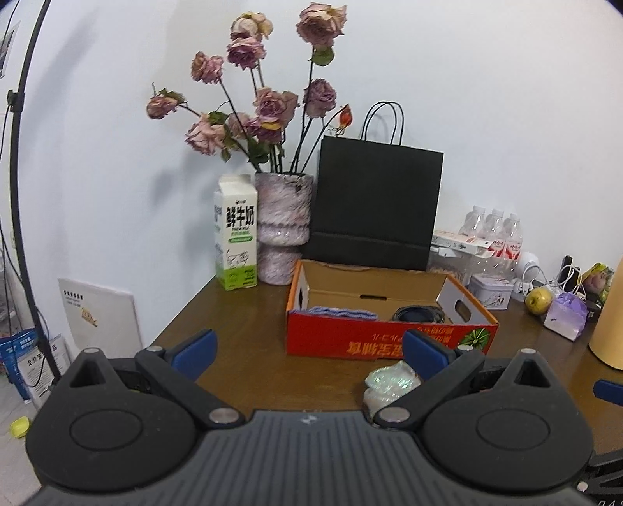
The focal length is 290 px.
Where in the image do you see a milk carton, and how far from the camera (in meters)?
(236,234), 0.563 meters

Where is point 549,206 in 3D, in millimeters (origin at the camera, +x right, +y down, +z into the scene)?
(708, -158, 631)

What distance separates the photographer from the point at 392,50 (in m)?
0.560

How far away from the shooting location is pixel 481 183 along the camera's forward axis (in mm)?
642

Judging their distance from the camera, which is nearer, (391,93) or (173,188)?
(391,93)

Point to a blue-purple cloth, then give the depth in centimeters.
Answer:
(343, 313), 38.6 centimeters

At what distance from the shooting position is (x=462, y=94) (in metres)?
0.575

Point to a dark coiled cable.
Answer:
(421, 313)

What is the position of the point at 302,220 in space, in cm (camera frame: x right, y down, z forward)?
(-1.5, -8.0, 60.2)

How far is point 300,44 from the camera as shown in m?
0.575

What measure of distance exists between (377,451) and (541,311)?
736 millimetres

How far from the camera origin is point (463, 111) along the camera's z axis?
0.590 m

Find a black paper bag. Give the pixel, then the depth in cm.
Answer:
[374,206], 57.8 cm

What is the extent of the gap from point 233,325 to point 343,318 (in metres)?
0.197

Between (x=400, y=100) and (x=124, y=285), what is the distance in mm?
978

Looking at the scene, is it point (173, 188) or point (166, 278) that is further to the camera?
point (166, 278)

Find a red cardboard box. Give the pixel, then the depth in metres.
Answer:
(389, 341), 0.387 metres

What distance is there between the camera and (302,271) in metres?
0.586

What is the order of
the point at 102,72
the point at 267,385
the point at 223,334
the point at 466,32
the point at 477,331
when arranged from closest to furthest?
the point at 267,385 → the point at 477,331 → the point at 223,334 → the point at 466,32 → the point at 102,72

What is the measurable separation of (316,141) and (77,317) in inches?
43.38

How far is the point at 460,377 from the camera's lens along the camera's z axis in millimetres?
74

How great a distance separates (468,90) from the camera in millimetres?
570
